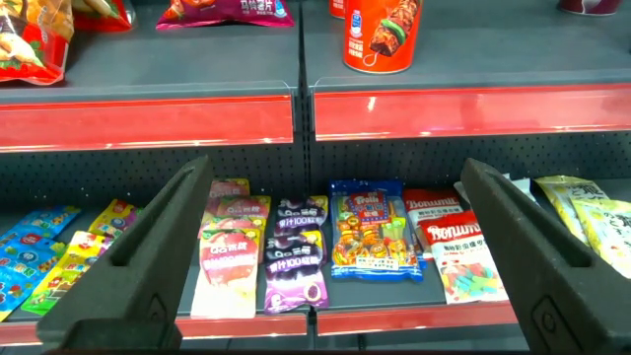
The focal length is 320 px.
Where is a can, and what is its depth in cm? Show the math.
Pixel: (382, 20)
Endpoints: (344, 36), (416, 36)
Span in the image = 416 - 344 = 72 px
True span ≈ 6.4 cm
Depth = focal length × true span / span in the image = 320 × 6.4 / 72 = 28.4 cm
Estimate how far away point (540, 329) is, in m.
0.086
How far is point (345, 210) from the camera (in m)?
0.672
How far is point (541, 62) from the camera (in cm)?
30.7
